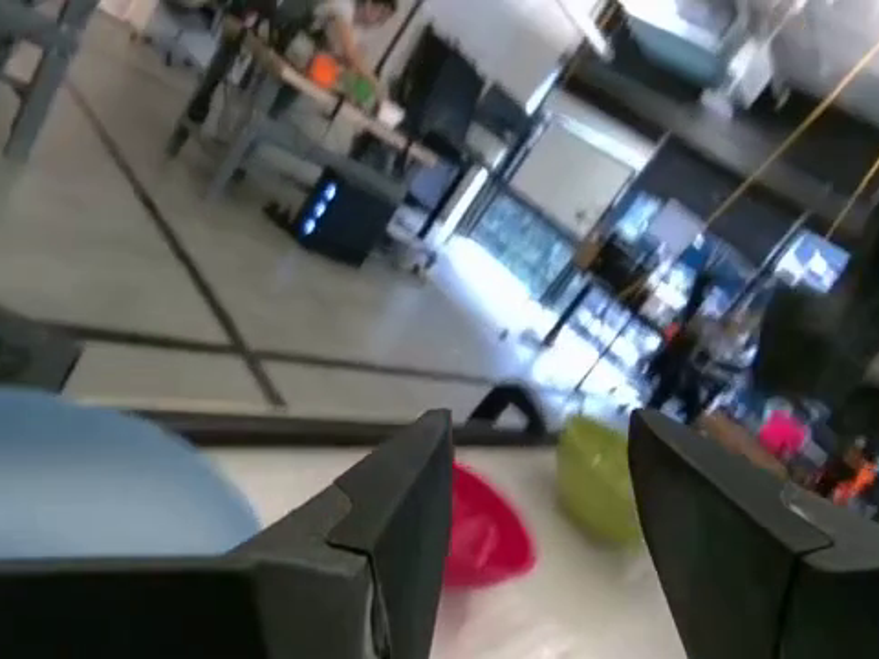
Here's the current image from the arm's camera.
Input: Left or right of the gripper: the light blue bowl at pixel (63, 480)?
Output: Left.
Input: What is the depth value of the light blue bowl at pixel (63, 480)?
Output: About 28.6 centimeters.
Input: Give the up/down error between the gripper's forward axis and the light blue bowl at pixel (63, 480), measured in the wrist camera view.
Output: Down by 10.9 centimeters.
